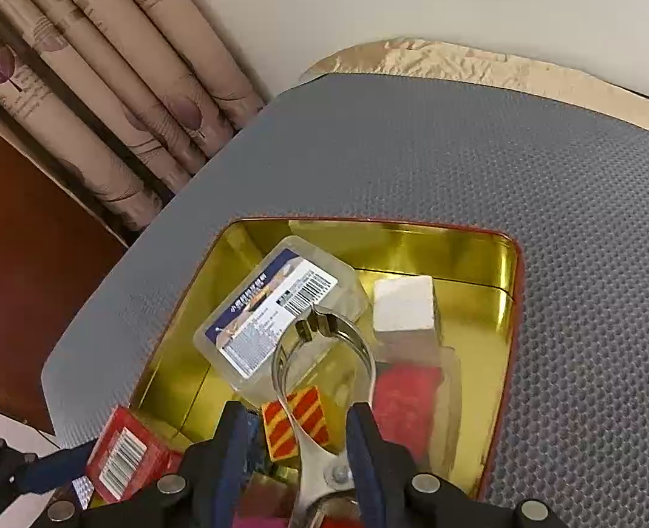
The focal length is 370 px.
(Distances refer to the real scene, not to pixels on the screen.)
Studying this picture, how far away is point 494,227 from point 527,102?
161 mm

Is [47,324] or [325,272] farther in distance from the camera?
[47,324]

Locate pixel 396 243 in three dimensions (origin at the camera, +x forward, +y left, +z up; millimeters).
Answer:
(201, -39, 12)

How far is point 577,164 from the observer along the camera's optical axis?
8.95 inches

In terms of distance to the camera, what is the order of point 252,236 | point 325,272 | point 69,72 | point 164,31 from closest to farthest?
point 325,272 → point 252,236 → point 69,72 → point 164,31

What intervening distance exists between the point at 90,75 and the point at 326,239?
579 mm

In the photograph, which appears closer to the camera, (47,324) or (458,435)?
(458,435)

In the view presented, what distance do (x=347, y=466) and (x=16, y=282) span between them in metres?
0.834

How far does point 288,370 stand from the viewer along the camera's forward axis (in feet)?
0.585

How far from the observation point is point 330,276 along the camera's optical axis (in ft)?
0.643

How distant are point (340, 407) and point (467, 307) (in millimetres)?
88

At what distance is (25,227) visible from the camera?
59.4 cm

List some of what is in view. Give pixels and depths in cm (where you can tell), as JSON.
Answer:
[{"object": "clear plastic case", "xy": [273, 308]}, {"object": "white block", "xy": [404, 299], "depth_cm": 17.7}, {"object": "gold tin tray", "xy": [498, 391]}, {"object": "red barcode box", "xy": [124, 461], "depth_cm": 13.3}, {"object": "red case", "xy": [404, 406], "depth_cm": 16.2}]

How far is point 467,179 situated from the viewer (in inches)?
10.24

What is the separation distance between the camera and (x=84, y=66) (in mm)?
480

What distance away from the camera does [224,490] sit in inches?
2.91

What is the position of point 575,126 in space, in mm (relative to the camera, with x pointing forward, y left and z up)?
(249, -213, 123)

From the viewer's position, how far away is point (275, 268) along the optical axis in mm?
211
